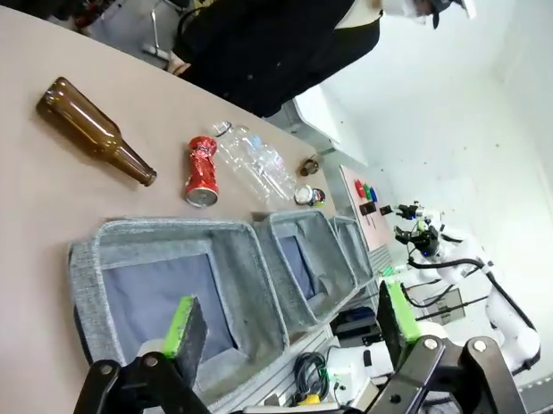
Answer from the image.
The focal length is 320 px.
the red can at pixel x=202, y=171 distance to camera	52.2 centimeters
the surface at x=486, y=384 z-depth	7.2 centimeters
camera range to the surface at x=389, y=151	322.4 centimeters
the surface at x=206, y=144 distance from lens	55.5 centimeters
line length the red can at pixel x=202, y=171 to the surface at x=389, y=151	304.4 centimeters
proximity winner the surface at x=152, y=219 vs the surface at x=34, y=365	the surface at x=34, y=365
